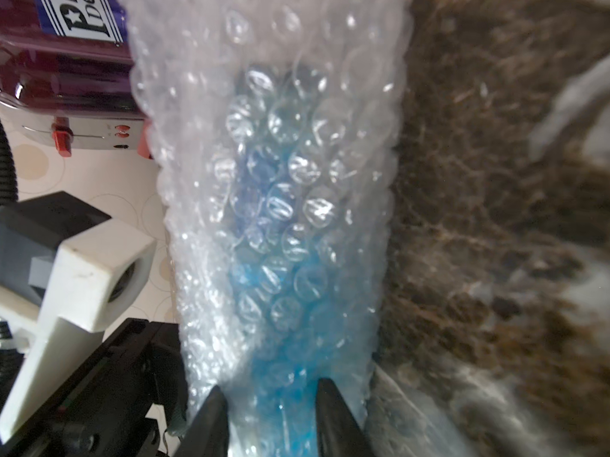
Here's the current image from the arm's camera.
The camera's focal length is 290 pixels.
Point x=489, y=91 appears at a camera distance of 0.07 metres.
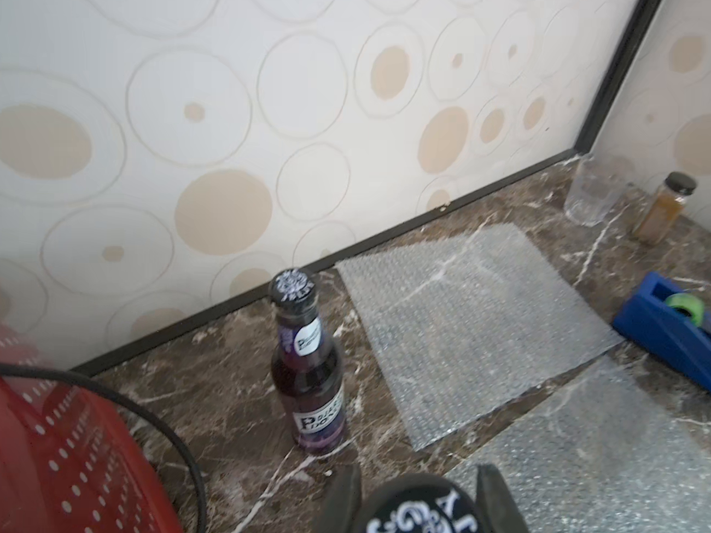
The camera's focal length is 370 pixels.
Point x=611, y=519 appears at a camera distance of 0.31 metres.
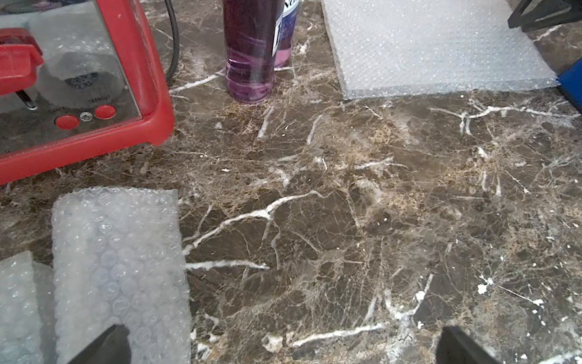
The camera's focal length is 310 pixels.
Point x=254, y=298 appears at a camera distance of 0.26 metres.
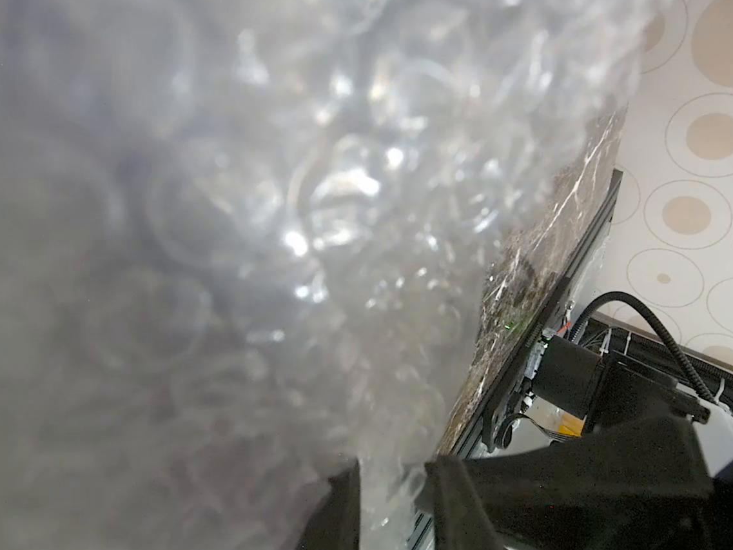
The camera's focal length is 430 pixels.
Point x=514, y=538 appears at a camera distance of 0.13 metres.
